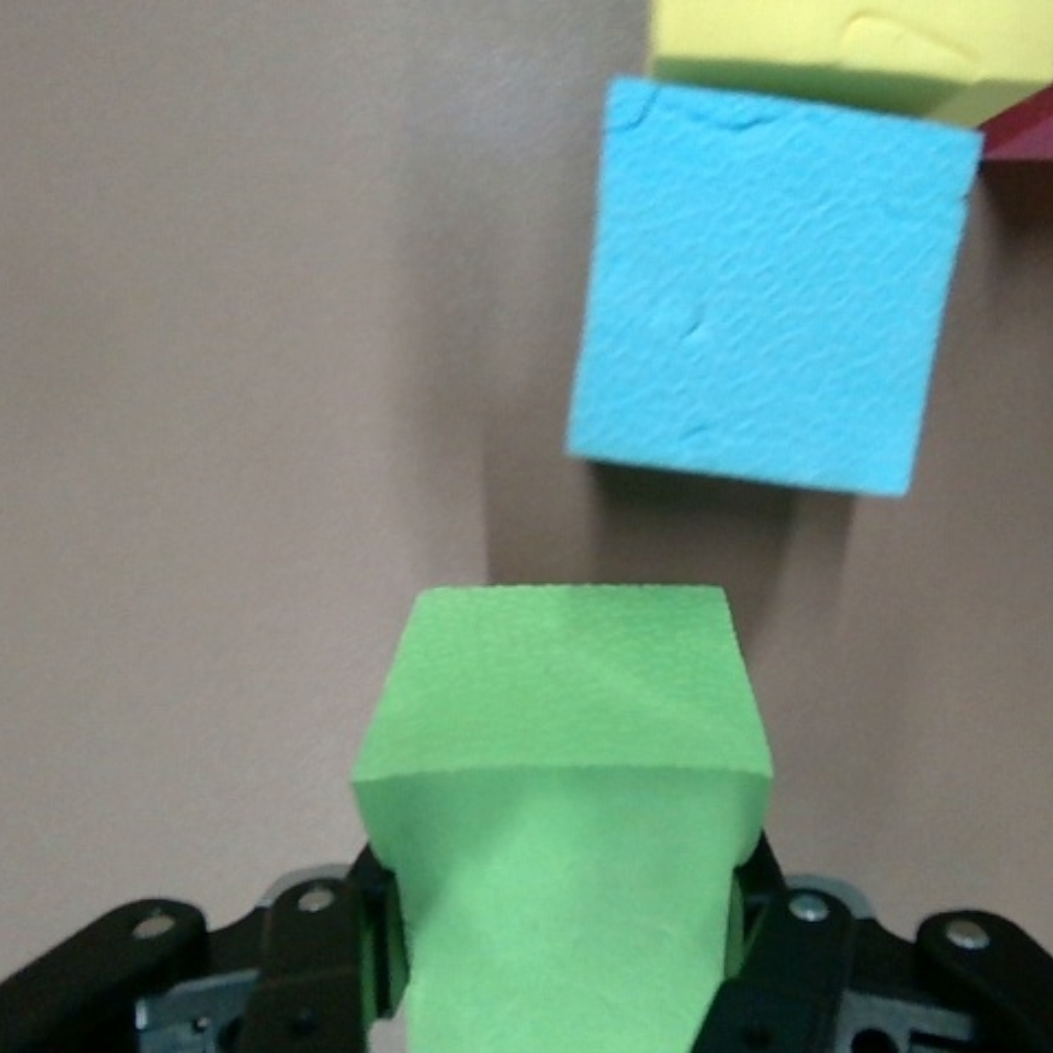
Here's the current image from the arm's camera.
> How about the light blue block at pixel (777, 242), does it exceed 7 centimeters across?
No
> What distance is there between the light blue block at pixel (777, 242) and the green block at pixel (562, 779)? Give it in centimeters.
9
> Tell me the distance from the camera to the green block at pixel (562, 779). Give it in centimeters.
12
